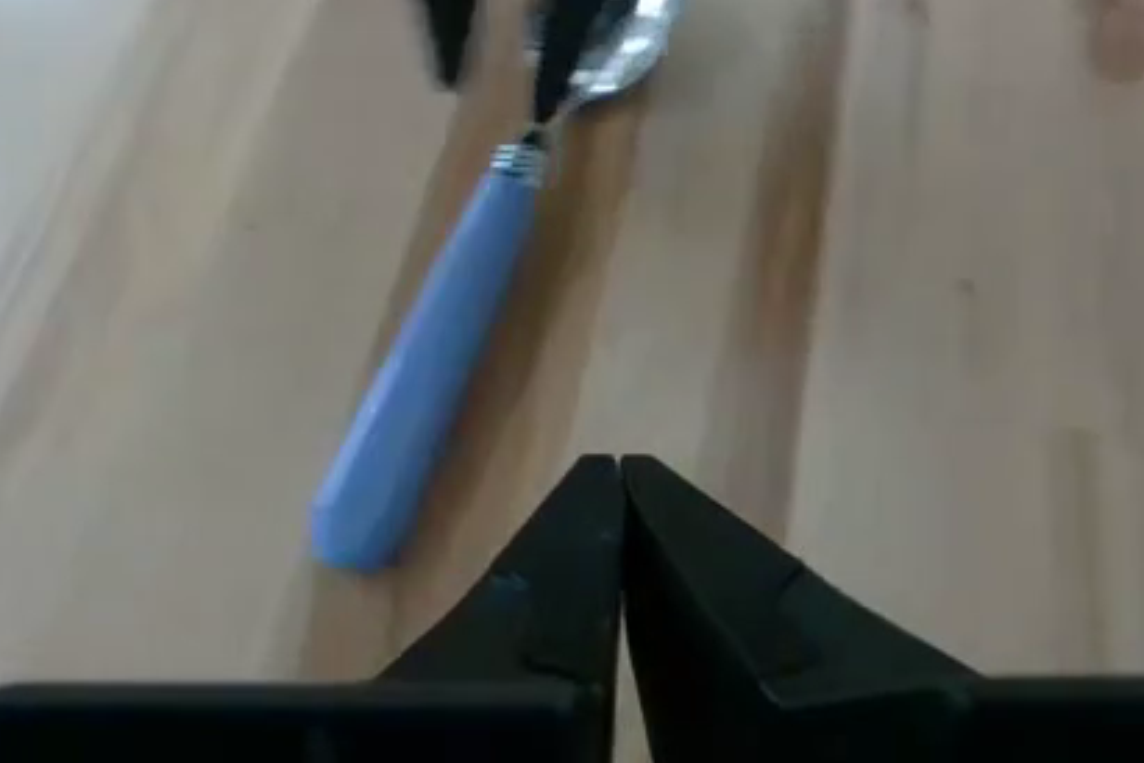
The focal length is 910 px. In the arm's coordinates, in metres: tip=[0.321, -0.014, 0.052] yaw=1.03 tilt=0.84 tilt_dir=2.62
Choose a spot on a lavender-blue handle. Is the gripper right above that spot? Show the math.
Lavender-blue handle: pixel (438, 349)
Spot straight below the gripper: (605, 606)
Offset right in the picture ≈ -0.031 m
Offset up in the picture ≈ 0.048 m
Picture right, in the arm's axes = (cos(yaw), sin(yaw)) = (cos(1.03), sin(1.03)) = (0.515, 0.857)
Picture up, in the arm's axes = (-sin(yaw), cos(yaw)) = (-0.857, 0.515)
Move = offset right × picture right + offset up × picture up = -0.031 × (0.515, 0.857) + 0.048 × (-0.857, 0.515) = (-0.057, -0.002) m
Target = tip + move = (0.321, -0.014) + (-0.057, -0.002) = (0.264, -0.016) m
Distance to move = √((-0.057)² + (-0.002)²) = 0.057 m
Lined up (within 0.02 m)? 0.057 ≥ 0.02, so no
